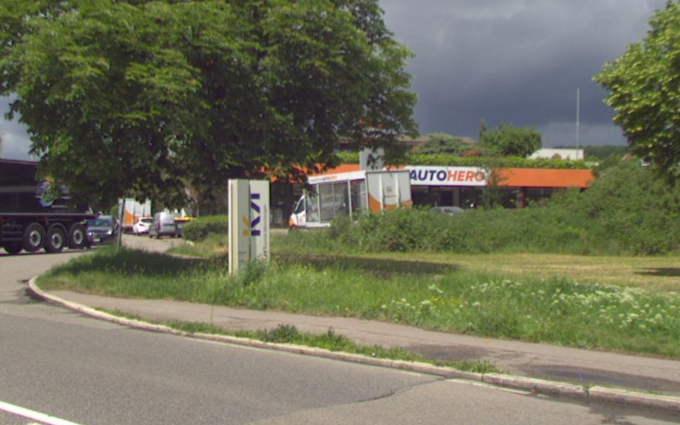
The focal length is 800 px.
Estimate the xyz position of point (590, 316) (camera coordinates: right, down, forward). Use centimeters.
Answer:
(346, 141, 1181)

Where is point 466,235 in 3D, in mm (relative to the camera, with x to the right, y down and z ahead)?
(4876, 869, 32540)

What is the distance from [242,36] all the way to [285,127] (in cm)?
220

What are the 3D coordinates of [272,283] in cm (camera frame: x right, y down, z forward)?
(-120, 119, 1391)

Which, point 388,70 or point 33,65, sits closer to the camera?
point 33,65

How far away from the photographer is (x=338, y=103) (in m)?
21.2

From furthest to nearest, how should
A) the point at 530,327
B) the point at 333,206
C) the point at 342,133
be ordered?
1. the point at 333,206
2. the point at 342,133
3. the point at 530,327

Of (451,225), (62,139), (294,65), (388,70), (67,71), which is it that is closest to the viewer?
(67,71)

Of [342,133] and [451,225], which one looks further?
[451,225]

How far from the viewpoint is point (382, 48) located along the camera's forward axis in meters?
19.9

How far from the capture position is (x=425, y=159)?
2218 inches

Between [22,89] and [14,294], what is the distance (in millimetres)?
4248

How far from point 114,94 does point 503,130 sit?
168 feet

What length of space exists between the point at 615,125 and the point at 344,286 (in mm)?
11746

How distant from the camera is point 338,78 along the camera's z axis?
1771 centimetres

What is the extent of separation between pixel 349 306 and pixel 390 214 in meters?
21.2

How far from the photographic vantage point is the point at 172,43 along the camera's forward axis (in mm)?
16213

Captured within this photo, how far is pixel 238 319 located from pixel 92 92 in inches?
235

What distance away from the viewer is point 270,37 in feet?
54.4

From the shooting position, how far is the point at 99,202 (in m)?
19.9

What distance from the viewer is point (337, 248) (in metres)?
31.0

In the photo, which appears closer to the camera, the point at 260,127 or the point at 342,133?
the point at 260,127

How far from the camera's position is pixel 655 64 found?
64.9ft
